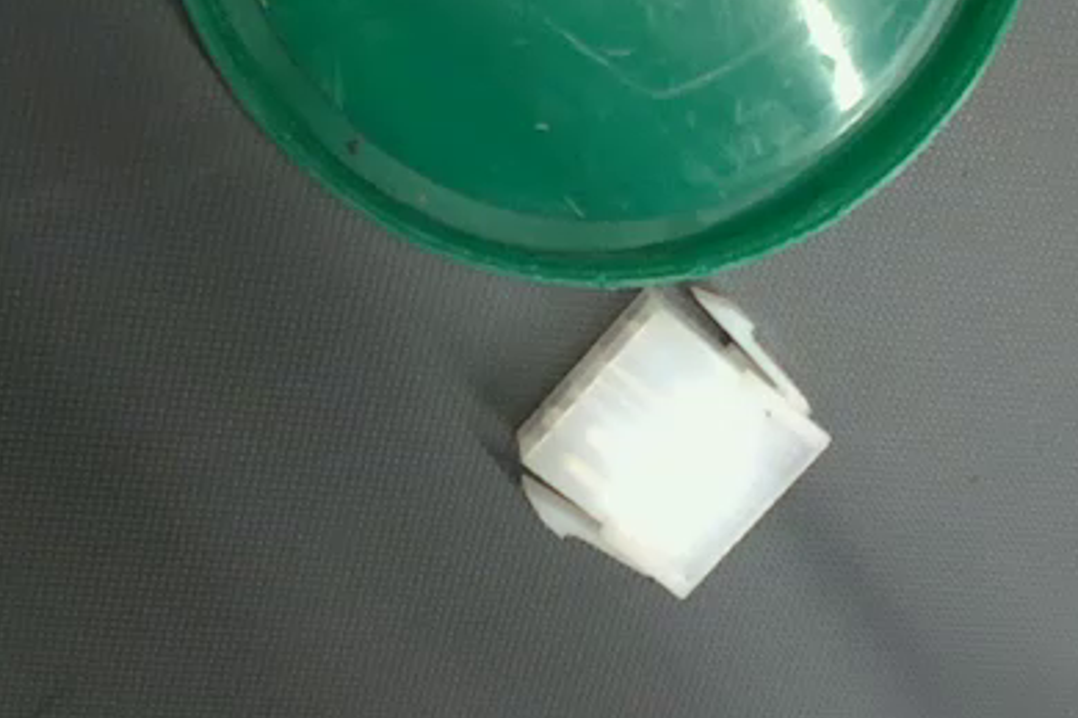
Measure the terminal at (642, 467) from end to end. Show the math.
Actual span ≈ 2.9 cm
Opposite edges: (577, 538), (758, 344)
Span in the image = sqrt((758 - 577)^2 + (538 - 344)^2) = 265 px
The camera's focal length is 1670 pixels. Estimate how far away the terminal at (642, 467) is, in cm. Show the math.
Depth = focal length * actual span / span in the image = 1670 * 2.9 / 265 = 18.3 cm
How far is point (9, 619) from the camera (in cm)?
18.6
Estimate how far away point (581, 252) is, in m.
0.18
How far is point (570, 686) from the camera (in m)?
0.20
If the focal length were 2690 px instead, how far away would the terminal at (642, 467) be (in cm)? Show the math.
Depth = focal length * actual span / span in the image = 2690 * 2.9 / 265 = 29.4 cm
